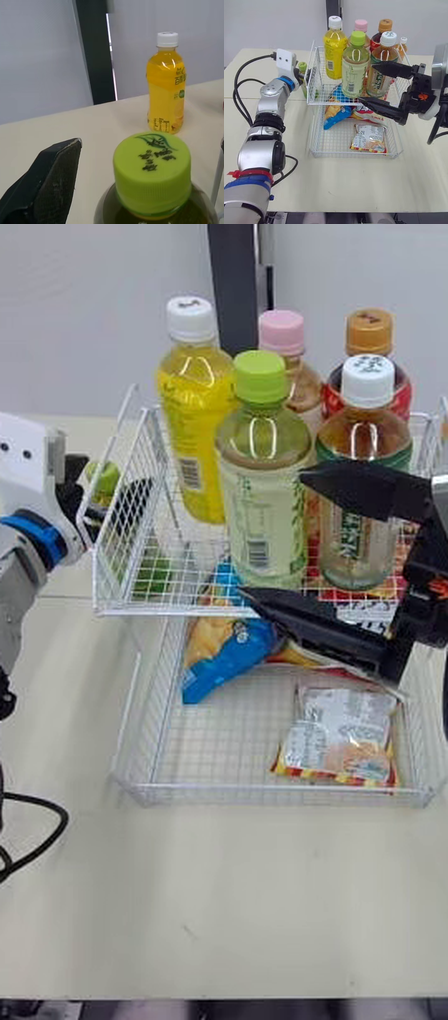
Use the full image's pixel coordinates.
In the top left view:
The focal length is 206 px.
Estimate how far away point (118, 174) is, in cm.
6.9
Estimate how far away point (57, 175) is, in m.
0.07
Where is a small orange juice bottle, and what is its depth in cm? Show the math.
Location: (165, 88)
Endpoints: (148, 88), (184, 88)
Span in the image = 184 - 148 = 36 px
Actual span ≈ 5.7 cm
Distance from the camera = focal length × actual span / span in the image = 206 × 5.7 / 36 = 32.6 cm
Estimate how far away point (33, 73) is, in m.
0.53
